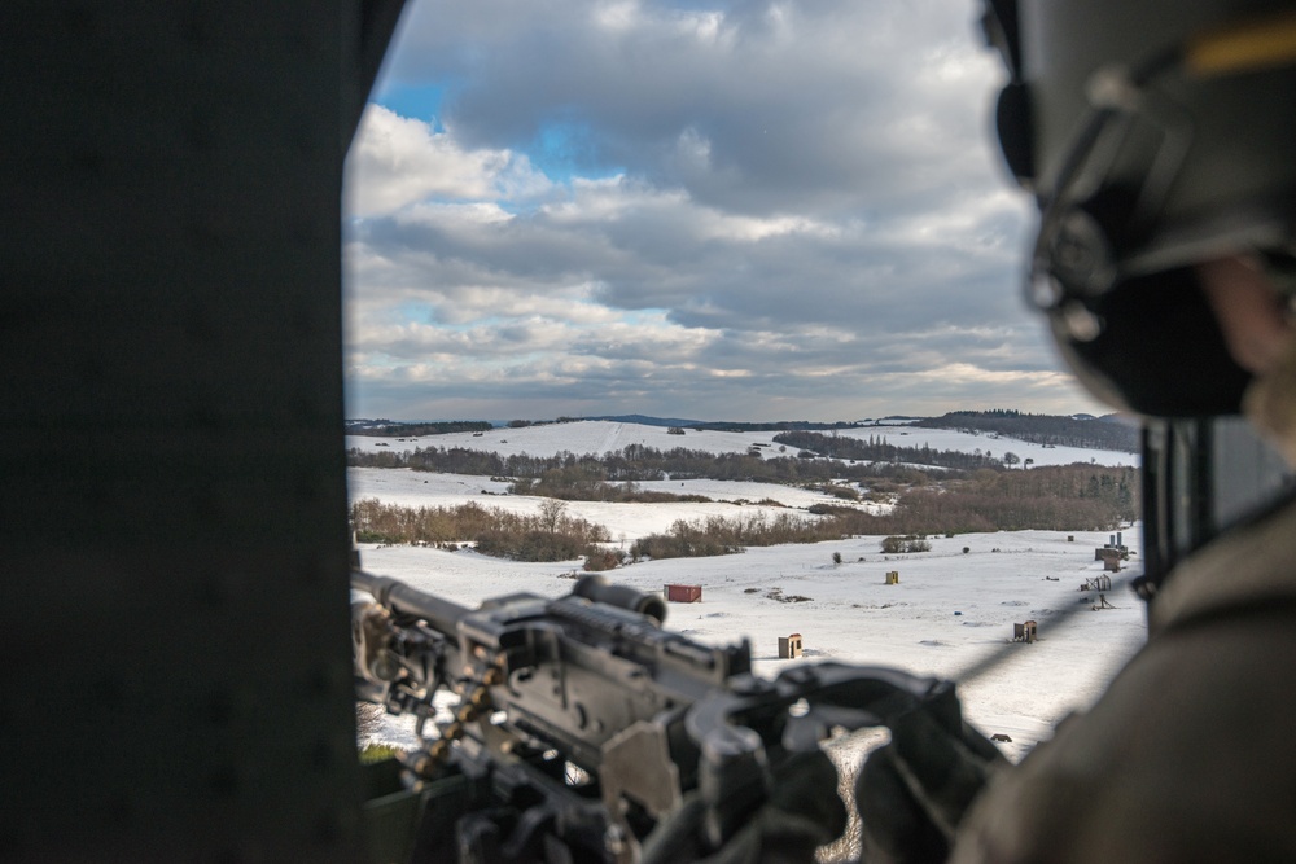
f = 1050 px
depth check: the machine gun barrel vs the helmet earcup, which is farther The machine gun barrel
Along the viewing direction, how far away is point (224, 93)? Report lengths in cm. A rough figure will do. Write numbers in words. Forty-six centimetres
Who's farther from the camera here, point (33, 628) or point (712, 670)? Point (712, 670)
